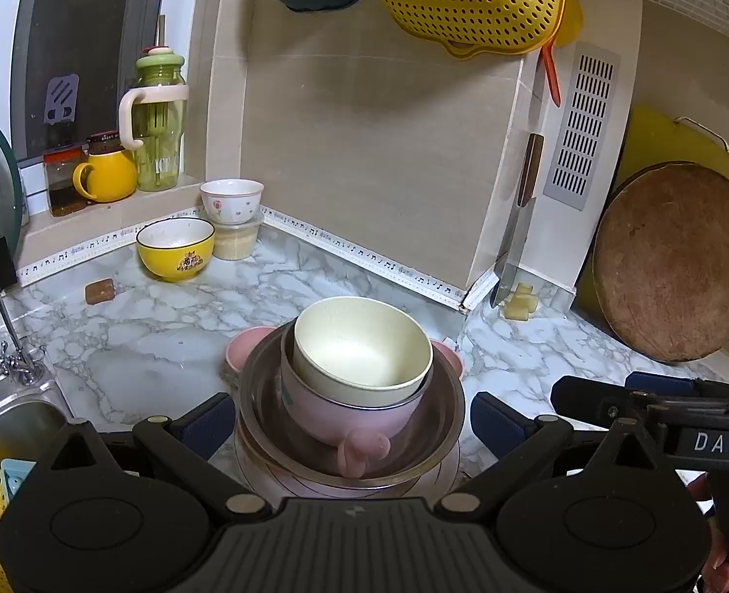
the cleaver at (517,241) vs the yellow colander at (470,15) farther: The cleaver
camera range to the steel bowl at (436,422): 0.30 m
measured depth of the pink handled bowl at (353,413): 0.25 m
